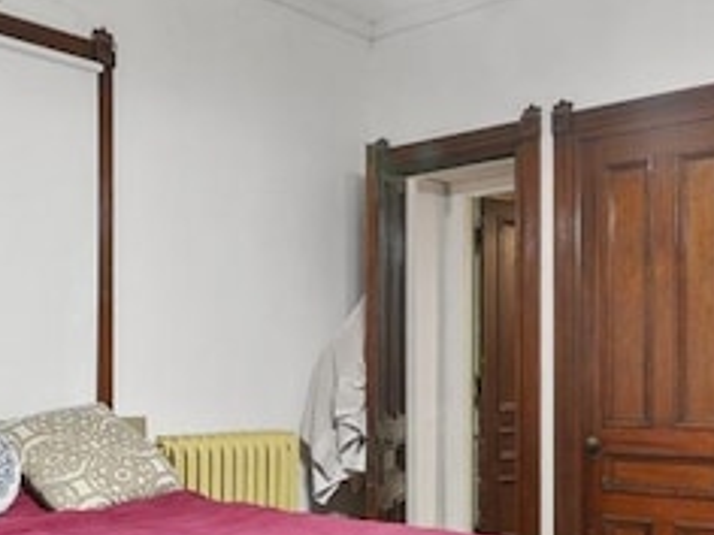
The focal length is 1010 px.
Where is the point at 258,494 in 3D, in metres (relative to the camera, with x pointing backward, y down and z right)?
(-4.13, 0.94, -0.41)

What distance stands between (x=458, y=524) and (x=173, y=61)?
2.61 m

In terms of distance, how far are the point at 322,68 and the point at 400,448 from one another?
1.81 m

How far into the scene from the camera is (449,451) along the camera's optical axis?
16.4 ft

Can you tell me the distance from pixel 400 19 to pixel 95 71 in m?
1.66

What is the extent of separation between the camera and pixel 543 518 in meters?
4.10

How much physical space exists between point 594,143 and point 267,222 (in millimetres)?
1409

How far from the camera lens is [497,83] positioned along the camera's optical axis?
450 cm

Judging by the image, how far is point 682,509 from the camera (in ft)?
12.3

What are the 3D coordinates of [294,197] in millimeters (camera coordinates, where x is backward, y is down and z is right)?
(-4579, -302, -277)

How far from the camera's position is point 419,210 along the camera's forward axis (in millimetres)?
4920

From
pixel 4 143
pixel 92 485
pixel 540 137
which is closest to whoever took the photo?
pixel 92 485

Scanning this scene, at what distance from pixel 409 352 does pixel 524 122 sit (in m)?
1.22

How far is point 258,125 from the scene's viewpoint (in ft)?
14.6

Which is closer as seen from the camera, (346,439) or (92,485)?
(92,485)

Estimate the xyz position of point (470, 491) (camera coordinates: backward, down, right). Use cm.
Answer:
(-509, 115, 58)

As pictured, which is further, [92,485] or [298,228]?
[298,228]

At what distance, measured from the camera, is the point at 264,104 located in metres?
4.48

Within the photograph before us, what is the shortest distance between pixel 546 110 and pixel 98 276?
1.96m

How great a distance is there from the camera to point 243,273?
430cm

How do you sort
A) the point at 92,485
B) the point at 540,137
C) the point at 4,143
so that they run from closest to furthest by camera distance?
the point at 92,485, the point at 4,143, the point at 540,137

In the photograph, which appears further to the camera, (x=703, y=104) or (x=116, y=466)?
(x=703, y=104)

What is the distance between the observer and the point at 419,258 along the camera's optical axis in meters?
4.87
